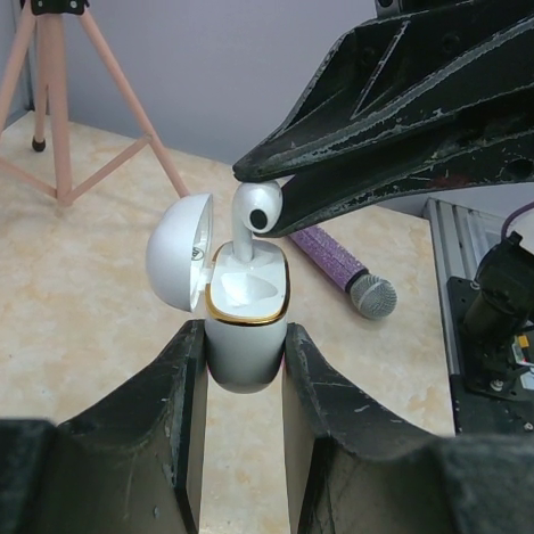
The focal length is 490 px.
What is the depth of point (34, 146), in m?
0.75
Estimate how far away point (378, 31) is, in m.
0.17
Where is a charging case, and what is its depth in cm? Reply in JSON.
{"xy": [243, 289], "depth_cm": 12.8}
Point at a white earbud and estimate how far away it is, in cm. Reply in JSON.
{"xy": [256, 205], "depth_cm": 14.1}
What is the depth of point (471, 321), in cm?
59.9
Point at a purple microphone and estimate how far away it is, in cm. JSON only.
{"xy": [370, 290], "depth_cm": 59.5}
